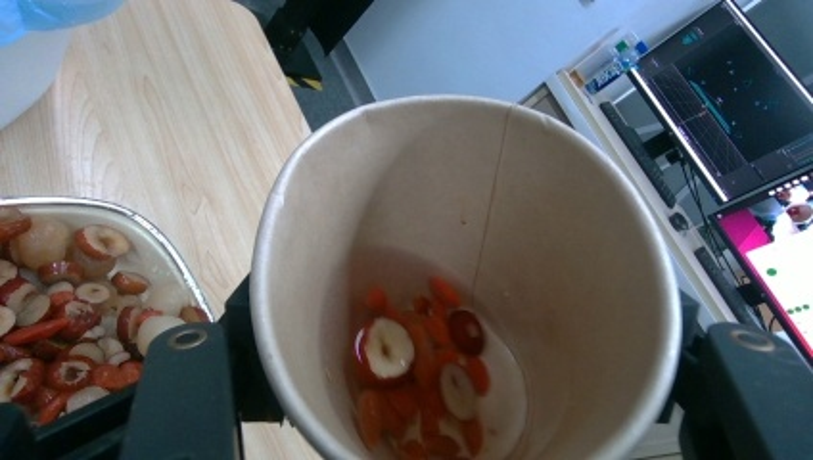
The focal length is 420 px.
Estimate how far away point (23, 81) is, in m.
0.280
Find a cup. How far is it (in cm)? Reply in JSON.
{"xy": [461, 192], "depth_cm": 11.7}
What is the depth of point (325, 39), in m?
1.538
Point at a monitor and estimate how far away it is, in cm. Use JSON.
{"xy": [729, 106], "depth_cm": 133.9}
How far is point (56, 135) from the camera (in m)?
0.324
